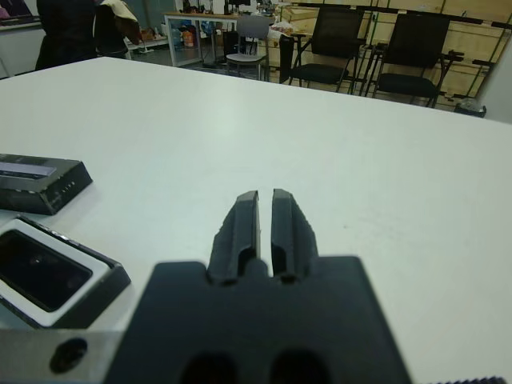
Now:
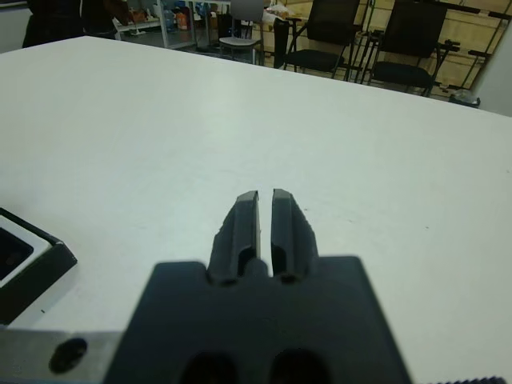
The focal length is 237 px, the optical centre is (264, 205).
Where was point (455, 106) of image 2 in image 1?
[473, 119]
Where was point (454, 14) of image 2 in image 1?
[457, 25]
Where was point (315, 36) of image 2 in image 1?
[319, 50]
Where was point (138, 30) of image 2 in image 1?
[146, 48]
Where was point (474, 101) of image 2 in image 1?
[480, 109]
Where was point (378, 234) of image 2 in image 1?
[421, 251]
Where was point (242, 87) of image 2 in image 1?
[262, 105]
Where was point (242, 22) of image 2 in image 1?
[247, 39]
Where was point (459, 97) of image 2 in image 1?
[465, 105]
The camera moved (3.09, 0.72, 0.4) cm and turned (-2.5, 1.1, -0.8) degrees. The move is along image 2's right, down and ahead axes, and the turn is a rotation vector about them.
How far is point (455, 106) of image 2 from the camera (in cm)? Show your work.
In image 1: (473, 119)
Lens distortion: small
Without the rotation = (473, 119) rotated by (2.5, -1.1, 0.8) degrees = (470, 112)
Shift in x = 470 − 455 = 15 px
Pixels from centre = 470 − 264 = 206 px
Depth = (focal length × move right − pixels from centre × move ahead) ÷ shift = (237 × 3.09 − 206 × 0.4) ÷ 15 = (732.33 − 82.4) ÷ 15 = 649.93 ÷ 15 = 43.3 cm
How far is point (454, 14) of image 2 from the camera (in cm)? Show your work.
In image 1: (457, 25)
Lens distortion: too large to triangulate
Depth ≈ 185.5 cm
